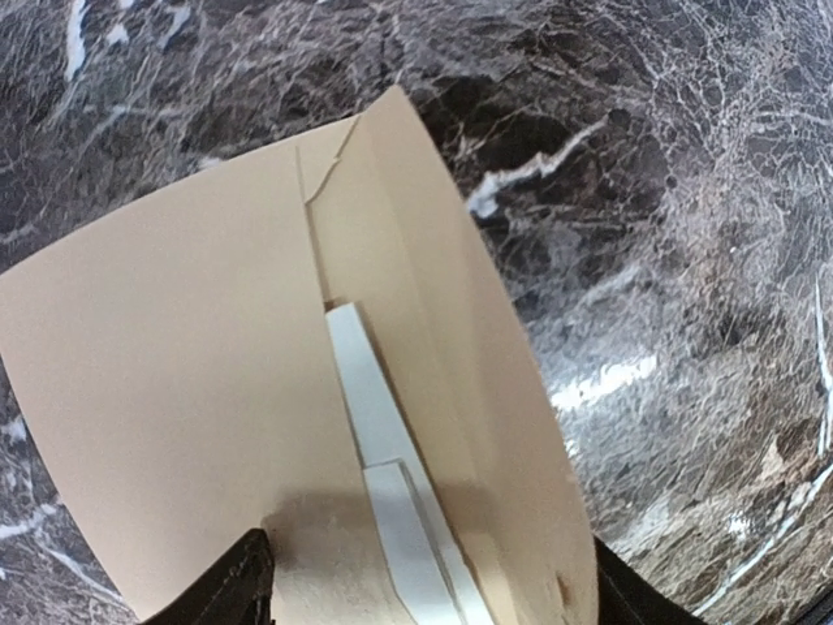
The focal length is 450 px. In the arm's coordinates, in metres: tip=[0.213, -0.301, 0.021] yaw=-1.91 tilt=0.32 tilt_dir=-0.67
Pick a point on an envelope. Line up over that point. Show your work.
Envelope: at (165, 350)
Where the gripper would land: (413, 539)
Gap right in the image ≈ -0.054 m
Gap up in the image ≈ 0.047 m
Image right, in the arm's axes = (cos(yaw), sin(yaw)) = (cos(-1.91), sin(-1.91)) = (-0.333, -0.943)
Image up, in the arm's axes = (-sin(yaw), cos(yaw)) = (0.943, -0.333)
Move = gap right × image right + gap up × image up = -0.054 × (-0.333, -0.943) + 0.047 × (0.943, -0.333) = (0.062, 0.035) m
Goal = tip + move = (0.213, -0.301) + (0.062, 0.035) = (0.275, -0.266) m
Distance to move = √(0.062² + 0.035²) = 0.071 m
Lined up already (within 0.02 m)? 0.071 ≥ 0.02, so no
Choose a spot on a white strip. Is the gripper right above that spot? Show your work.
White strip: at (421, 586)
Where the gripper would land: (413, 539)
Gap right in the image ≈ 0.002 m
Gap up in the image ≈ -0.016 m
Image right, in the arm's axes = (cos(yaw), sin(yaw)) = (cos(-1.91), sin(-1.91)) = (-0.333, -0.943)
Image up, in the arm's axes = (-sin(yaw), cos(yaw)) = (0.943, -0.333)
Move = gap right × image right + gap up × image up = 0.002 × (-0.333, -0.943) + (-0.016) × (0.943, -0.333) = (-0.016, 0.003) m
Goal = tip + move = (0.213, -0.301) + (-0.016, 0.003) = (0.197, -0.298) m
Distance to move = √((-0.016)² + 0.003²) = 0.016 m
Lined up (within 0.02 m)? 0.016 < 0.02, so yes
